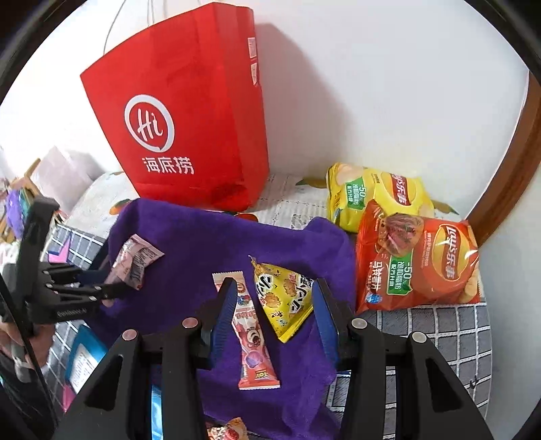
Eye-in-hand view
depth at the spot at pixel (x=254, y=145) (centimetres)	25.8
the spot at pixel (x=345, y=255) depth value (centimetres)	20.3
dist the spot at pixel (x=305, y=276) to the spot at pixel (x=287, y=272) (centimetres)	3.8
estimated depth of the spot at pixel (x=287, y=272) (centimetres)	19.5
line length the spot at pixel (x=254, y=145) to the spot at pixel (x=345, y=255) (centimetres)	17.8
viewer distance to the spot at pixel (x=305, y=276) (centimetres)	22.4
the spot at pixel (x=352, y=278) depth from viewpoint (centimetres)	19.1
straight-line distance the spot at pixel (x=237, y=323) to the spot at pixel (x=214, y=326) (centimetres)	10.8
